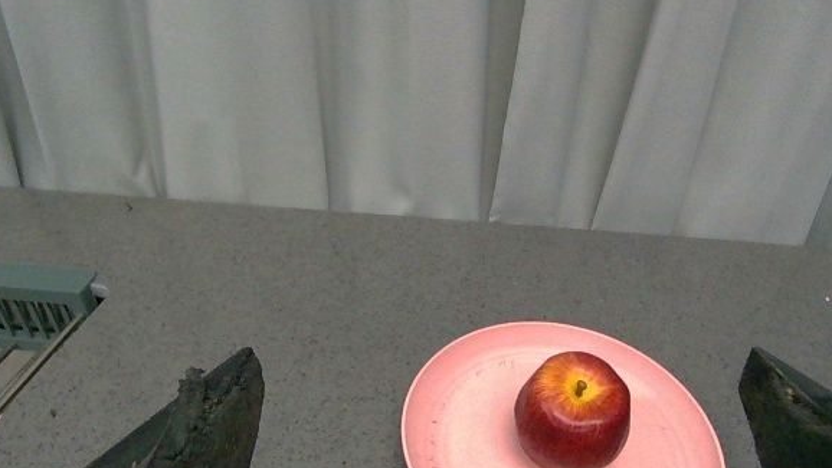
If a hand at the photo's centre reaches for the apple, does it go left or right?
right

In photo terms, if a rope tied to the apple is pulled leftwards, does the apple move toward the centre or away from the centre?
toward the centre

